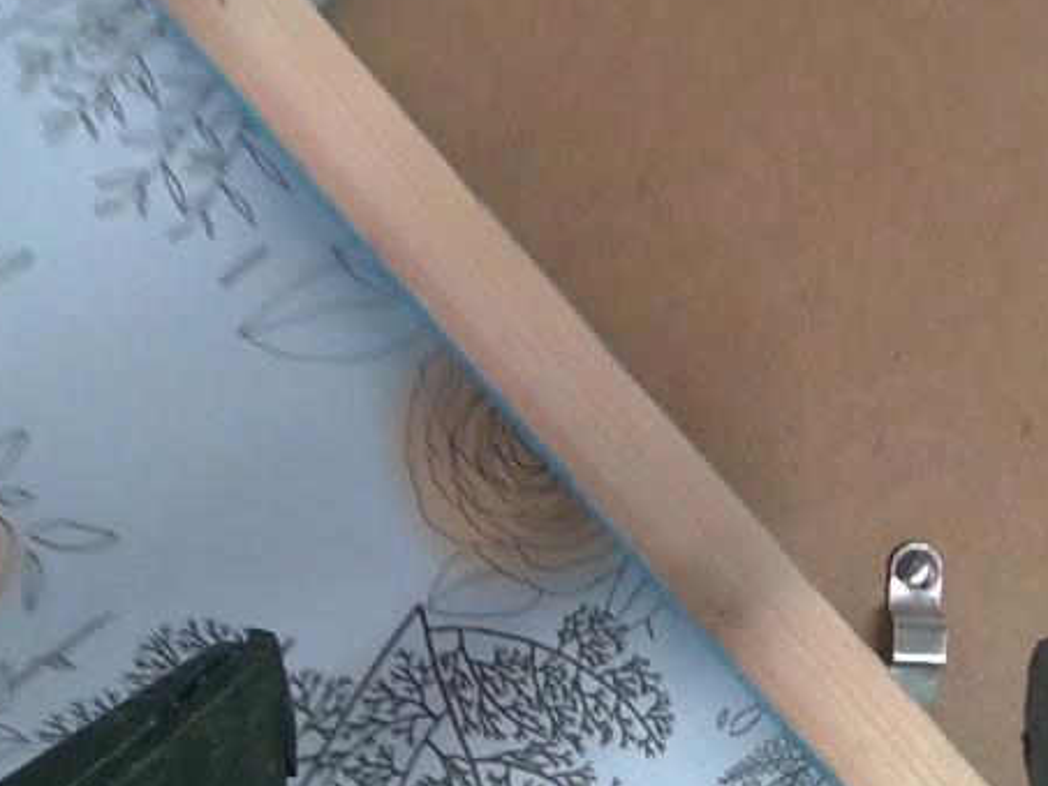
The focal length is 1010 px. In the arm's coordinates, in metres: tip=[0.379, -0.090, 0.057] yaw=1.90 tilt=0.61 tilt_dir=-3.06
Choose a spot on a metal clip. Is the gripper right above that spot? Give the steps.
Metal clip: at (921, 639)
Where the gripper would land: (599, 622)
Gap right in the image: about 0.043 m
Gap up in the image: about -0.002 m
Image right, in the arm's axes = (cos(yaw), sin(yaw)) = (cos(1.90), sin(1.90)) = (-0.323, 0.946)
Image up, in the arm's axes = (-sin(yaw), cos(yaw)) = (-0.946, -0.323)
Move = gap right * image right + gap up * image up = 0.043 * (-0.323, 0.946) + (-0.002) * (-0.946, -0.323) = (-0.012, 0.041) m
Target = tip + move = (0.379, -0.090) + (-0.012, 0.041) = (0.367, -0.049) m
Distance to move = sqrt((-0.012)^2 + 0.041^2) = 0.043 m
Lined up (within 0.02 m)? 0.043 >= 0.02, so no
